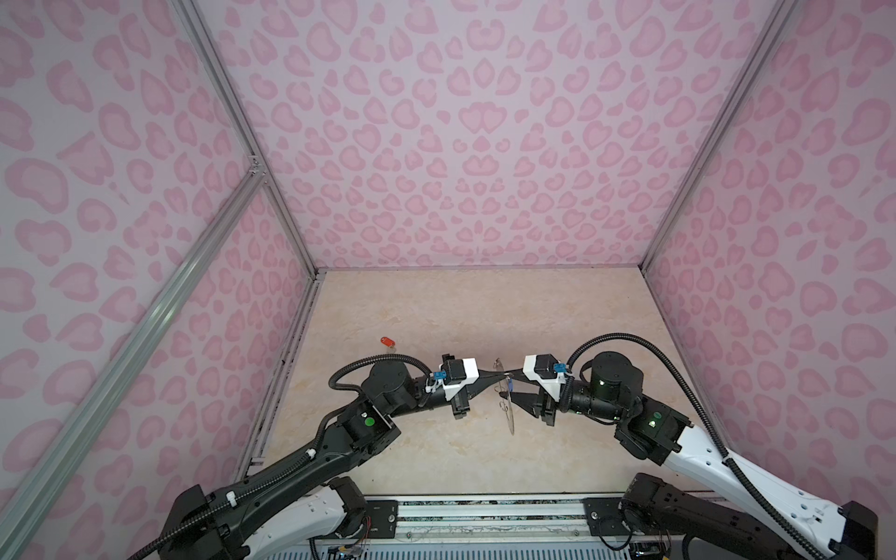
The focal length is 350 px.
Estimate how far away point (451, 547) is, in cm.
71.9
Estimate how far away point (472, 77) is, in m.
0.82
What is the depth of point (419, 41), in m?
0.77
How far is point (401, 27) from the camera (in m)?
0.75
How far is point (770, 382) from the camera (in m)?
0.79
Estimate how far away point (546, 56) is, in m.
0.79
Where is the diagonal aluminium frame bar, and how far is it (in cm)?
(254, 178), 90.0 cm
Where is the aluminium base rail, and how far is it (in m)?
(545, 520), 0.761 m
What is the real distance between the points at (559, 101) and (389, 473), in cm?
98.1
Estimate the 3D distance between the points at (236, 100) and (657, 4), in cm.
94.6
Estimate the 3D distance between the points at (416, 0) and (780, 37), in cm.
75.5
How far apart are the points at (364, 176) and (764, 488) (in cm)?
104.5
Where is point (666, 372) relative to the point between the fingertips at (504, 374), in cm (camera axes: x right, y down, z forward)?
23.1, -2.1, -8.3
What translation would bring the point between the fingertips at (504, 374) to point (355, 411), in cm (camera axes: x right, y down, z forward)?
-24.4, 5.0, -4.3
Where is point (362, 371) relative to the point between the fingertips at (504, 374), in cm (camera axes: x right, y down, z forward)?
-20.3, -3.7, -14.9
